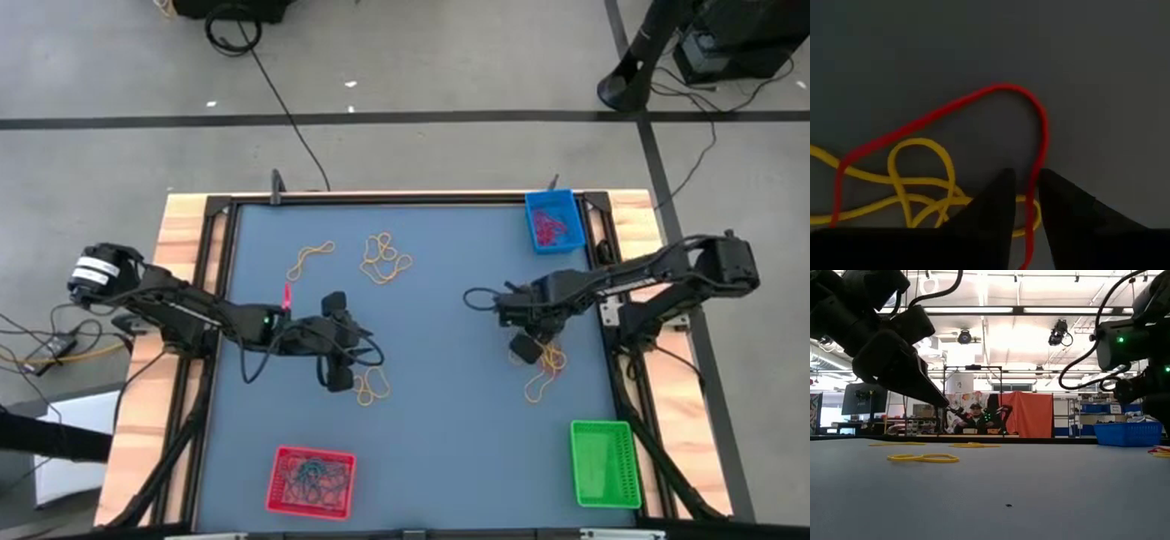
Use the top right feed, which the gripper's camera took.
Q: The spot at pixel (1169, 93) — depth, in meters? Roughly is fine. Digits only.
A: 0.10
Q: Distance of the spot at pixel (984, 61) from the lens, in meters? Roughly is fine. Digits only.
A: 0.08
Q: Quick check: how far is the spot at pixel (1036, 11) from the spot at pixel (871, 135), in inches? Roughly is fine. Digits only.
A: 3
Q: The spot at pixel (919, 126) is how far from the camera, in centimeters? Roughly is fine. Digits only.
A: 9
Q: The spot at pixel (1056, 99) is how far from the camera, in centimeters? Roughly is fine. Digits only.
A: 9
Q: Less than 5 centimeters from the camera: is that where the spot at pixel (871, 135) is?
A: no
